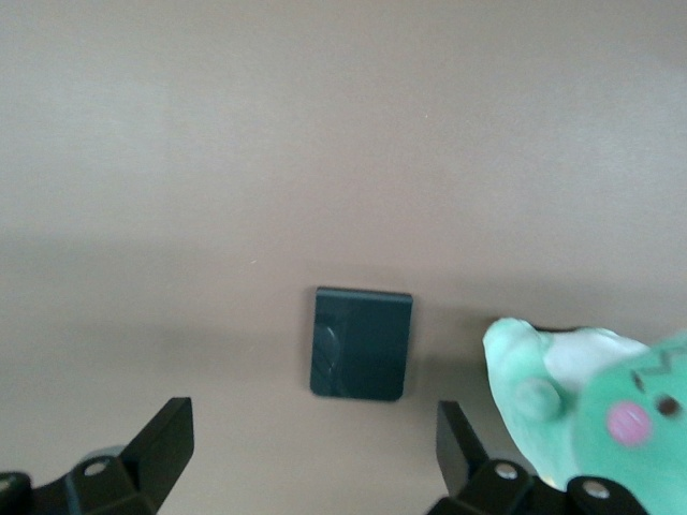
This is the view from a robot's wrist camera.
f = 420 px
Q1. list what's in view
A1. A dark teal squarish object, a mint green plush toy and two black gripper fingers.

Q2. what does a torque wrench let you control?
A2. how tightly a bolt is fastened

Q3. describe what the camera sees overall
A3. A small dark teal, squarish object sits near the middle of a plain pale surface. A mint green plush toy with a pink cheek is at the right edge, partly cut off. Two black gripper fingers reach in from the bottom corners.

Q4. When you look at this photo, can you tell me which of the two, the spot at x=96, y=16 or the spot at x=237, y=446, is positioned farther away from the camera that took it? Answer in a sentence.
A4. Of the spot at x=96, y=16 and the spot at x=237, y=446, the more remote from the camera is the spot at x=237, y=446.

Q5. I need to know which is nearer the camera, the spot at x=575, y=383 or the spot at x=129, y=194. Answer in a sentence.
A5. Of the spot at x=575, y=383 and the spot at x=129, y=194, the one in front from the camera's view is the spot at x=575, y=383.

Q6. Camera distance of the green plush toy at pixel x=581, y=396 in millimetres? Answer in a sentence.
A6. The distance from the camera to the green plush toy at pixel x=581, y=396 comes out to 207 millimeters.

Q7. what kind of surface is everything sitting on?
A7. a plain, pale beige-grey surface

